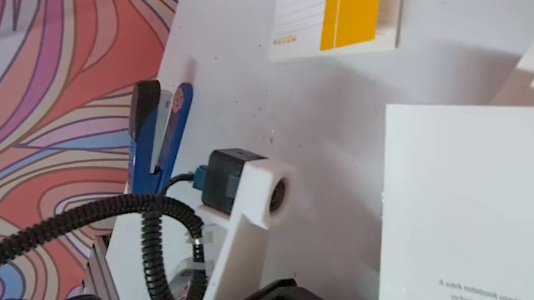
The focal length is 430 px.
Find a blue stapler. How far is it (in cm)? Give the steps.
Location: (160, 107)
Edge pixels: (130, 133), (180, 140)
Size in pixels = √((180 − 130)² + (140 − 133)²) = 50 px
Actual size ≈ 5.5 cm
Distance = focal length × actual size ÷ size in pixels = 430 × 5.5 ÷ 50 = 47.3 cm
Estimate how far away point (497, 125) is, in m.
0.195
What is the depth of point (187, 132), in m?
0.498
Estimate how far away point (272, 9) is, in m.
0.405
